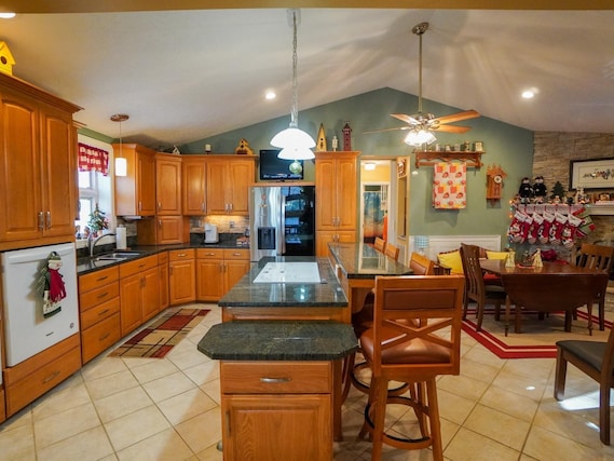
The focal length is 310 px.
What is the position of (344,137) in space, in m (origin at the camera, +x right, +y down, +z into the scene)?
(0.56, -1.38, 4.59)

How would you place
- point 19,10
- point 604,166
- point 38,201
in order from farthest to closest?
point 604,166
point 38,201
point 19,10

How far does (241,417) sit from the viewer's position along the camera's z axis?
4.12ft

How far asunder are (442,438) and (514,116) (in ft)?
14.5

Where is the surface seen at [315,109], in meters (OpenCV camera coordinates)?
(0.13, -1.86, 4.75)

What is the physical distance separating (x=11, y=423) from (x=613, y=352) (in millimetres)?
3672

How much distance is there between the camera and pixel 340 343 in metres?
1.32

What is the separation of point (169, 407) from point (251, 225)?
246 cm

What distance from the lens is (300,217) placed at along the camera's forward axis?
168 inches

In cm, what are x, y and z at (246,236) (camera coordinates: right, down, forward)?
(-93, 10, 476)

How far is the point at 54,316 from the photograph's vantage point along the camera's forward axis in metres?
2.24

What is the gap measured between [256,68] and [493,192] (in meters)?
3.89

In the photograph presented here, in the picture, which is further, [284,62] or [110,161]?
[110,161]

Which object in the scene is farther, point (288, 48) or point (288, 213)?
point (288, 213)

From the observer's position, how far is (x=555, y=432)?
186 cm

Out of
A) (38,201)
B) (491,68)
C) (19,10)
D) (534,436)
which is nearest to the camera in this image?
(19,10)

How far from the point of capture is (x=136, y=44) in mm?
2300

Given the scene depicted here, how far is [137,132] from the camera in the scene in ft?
13.0

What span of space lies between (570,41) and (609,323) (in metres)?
3.16

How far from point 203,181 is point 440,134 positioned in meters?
3.67

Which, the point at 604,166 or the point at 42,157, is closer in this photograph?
the point at 42,157

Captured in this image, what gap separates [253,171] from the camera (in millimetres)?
4513

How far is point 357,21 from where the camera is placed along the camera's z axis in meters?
2.68
